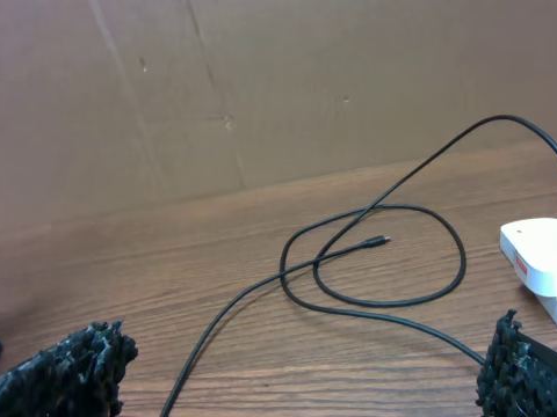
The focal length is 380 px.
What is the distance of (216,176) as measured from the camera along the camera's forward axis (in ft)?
2.147

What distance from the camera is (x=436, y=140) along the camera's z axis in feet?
1.879

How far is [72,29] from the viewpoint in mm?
576

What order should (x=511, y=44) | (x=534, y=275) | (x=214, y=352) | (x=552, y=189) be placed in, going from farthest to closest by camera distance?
1. (x=511, y=44)
2. (x=552, y=189)
3. (x=214, y=352)
4. (x=534, y=275)

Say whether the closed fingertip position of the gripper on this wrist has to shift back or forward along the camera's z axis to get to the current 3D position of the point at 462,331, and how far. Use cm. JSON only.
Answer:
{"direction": "forward", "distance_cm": 19.1}

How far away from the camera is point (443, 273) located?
34.8 centimetres

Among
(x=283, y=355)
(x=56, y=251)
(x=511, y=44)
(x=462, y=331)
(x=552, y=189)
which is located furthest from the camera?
(x=56, y=251)

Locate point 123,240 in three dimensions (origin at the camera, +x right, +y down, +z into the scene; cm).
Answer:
(-23.6, 4.9, 59.6)

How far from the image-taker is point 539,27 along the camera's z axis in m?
0.483

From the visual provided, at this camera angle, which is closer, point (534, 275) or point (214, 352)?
point (534, 275)

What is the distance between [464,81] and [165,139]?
47.6cm

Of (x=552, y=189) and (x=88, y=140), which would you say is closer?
(x=552, y=189)

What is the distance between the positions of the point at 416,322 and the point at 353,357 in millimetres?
58

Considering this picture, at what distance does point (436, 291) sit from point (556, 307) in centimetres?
9.3

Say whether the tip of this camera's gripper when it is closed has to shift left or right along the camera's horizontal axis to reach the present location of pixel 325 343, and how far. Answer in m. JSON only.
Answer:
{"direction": "right", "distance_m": 0.033}

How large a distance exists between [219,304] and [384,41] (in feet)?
1.365

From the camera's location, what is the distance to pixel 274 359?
1.030 ft

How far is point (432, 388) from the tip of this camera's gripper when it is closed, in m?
0.209

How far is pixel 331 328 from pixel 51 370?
0.915 ft

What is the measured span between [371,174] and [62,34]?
0.511 metres

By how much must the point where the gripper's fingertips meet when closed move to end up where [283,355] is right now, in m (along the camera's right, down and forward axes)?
(-0.002, 0.088, 0.220)

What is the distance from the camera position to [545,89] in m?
0.517

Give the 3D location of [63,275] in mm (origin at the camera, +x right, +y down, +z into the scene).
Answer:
(-296, 92, 542)

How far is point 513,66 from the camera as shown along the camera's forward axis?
50.9 centimetres

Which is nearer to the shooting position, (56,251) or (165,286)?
(165,286)

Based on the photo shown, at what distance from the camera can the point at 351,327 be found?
322mm

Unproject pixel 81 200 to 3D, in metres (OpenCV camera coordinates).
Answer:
(-0.358, -0.014, 0.714)
